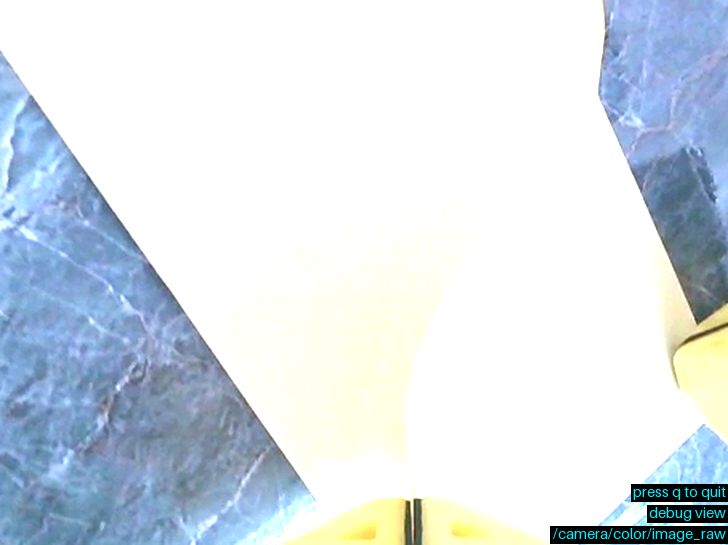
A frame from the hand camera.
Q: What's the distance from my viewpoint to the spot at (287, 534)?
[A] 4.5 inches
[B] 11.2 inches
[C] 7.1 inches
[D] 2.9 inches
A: A
